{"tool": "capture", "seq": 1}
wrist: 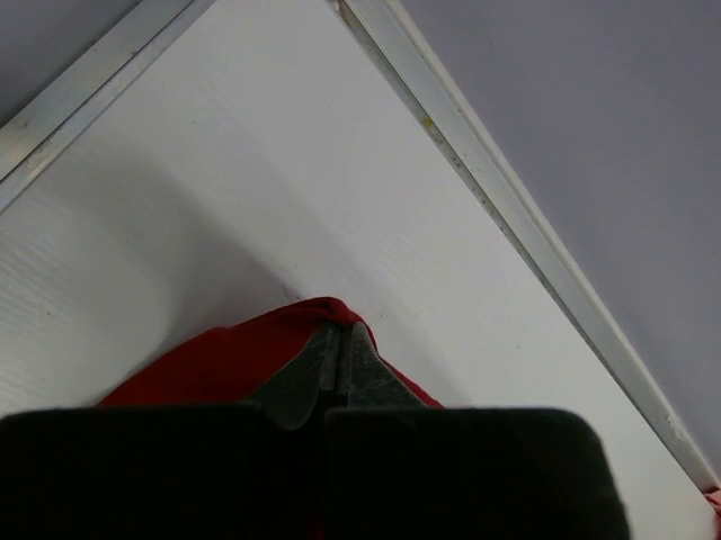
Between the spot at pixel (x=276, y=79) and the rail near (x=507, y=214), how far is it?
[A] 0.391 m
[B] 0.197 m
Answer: B
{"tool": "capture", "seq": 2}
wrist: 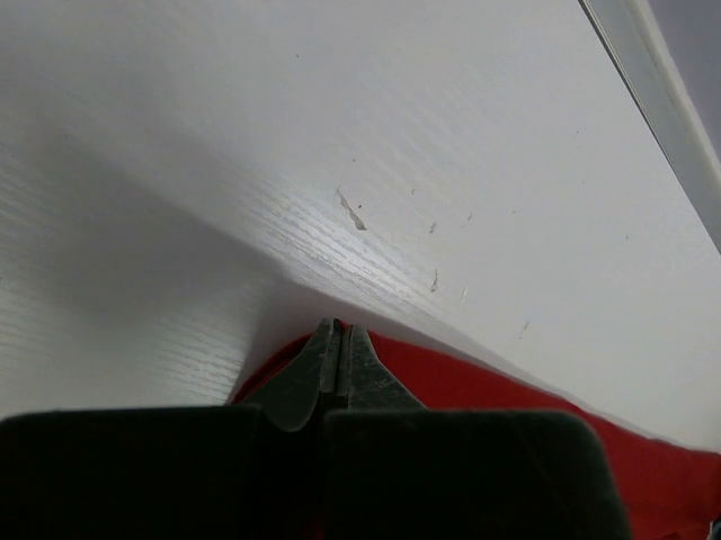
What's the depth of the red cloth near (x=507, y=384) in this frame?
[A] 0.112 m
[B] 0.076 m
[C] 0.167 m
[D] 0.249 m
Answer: D
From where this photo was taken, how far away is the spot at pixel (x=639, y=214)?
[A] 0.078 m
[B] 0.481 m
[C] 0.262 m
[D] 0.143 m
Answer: C
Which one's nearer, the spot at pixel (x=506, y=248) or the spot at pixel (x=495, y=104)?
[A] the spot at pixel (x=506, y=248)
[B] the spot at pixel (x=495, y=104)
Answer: B
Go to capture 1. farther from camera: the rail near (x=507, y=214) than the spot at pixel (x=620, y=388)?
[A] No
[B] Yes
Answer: A
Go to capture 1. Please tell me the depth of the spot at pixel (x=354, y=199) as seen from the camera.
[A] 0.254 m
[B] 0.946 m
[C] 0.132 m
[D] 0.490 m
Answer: A
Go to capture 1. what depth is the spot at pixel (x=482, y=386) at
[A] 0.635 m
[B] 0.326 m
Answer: B
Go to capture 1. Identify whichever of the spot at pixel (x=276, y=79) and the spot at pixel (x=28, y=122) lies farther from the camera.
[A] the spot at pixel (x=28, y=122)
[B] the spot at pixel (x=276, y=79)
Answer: B
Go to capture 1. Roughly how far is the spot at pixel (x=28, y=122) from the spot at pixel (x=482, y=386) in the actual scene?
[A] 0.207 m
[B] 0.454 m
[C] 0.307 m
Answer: C
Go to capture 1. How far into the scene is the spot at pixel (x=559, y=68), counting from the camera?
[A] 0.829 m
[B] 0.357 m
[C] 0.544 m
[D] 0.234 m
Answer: D
